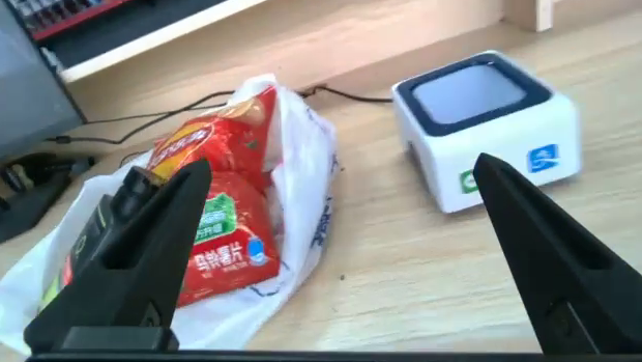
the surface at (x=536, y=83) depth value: 23.7 cm
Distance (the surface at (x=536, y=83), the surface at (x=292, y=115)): 19.1 cm
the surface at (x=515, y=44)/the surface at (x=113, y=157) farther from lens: the surface at (x=113, y=157)
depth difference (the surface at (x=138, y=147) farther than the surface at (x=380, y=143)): 26.6 cm
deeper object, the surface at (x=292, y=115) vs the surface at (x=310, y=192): the surface at (x=292, y=115)
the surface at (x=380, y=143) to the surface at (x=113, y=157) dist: 51.2 cm
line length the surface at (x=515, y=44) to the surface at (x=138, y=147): 62.0 cm
